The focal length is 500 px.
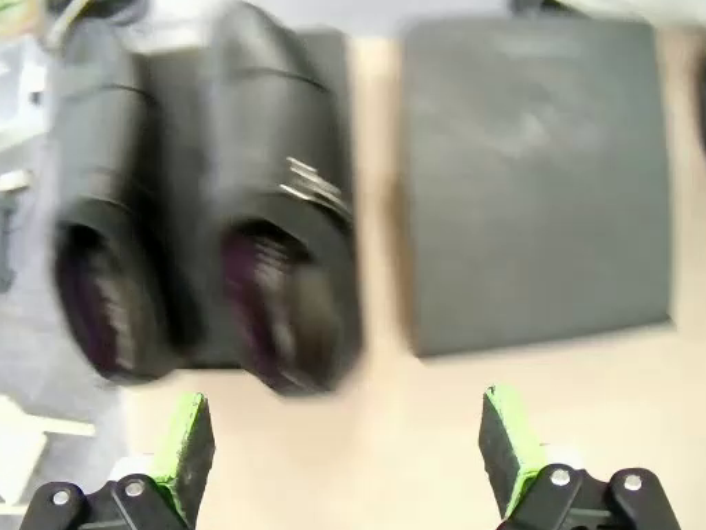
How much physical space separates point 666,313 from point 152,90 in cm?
43.0

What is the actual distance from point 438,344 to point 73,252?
0.263m

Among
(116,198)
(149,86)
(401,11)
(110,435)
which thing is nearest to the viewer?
(116,198)

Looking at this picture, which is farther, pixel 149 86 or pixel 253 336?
pixel 149 86

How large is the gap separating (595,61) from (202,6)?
1.532 meters

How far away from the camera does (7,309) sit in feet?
4.552

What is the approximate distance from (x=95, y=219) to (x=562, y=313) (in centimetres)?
31.9

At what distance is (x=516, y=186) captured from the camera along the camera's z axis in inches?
13.18

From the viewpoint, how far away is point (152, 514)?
83 millimetres

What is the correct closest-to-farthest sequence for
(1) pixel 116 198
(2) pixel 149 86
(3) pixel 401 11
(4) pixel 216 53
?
(1) pixel 116 198
(4) pixel 216 53
(2) pixel 149 86
(3) pixel 401 11

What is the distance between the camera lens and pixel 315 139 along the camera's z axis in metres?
0.286

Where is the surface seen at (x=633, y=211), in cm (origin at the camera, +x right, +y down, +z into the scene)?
(21.0, -4.0, 33.0)

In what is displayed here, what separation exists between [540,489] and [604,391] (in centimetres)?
36.4

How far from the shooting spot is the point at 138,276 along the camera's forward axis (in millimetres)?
275

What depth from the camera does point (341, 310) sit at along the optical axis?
0.908 ft

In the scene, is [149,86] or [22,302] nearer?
[149,86]

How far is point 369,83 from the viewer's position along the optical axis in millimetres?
440

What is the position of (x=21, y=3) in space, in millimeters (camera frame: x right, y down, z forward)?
(-1172, -940, 1312)

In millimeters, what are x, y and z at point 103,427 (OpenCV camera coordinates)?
(-741, 489, 1304)

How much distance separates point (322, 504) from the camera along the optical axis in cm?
40.5

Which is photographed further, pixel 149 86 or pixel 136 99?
pixel 149 86

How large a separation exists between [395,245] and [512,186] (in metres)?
0.123

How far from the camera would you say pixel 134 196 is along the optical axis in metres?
0.284
